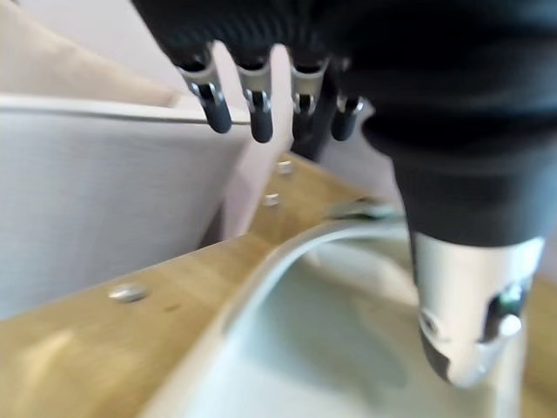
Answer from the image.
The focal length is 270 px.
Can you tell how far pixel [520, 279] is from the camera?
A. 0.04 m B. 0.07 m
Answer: B. 0.07 m
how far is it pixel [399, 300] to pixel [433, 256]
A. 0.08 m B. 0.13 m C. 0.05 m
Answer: B. 0.13 m
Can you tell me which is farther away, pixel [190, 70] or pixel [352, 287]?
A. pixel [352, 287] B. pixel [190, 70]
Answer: A. pixel [352, 287]
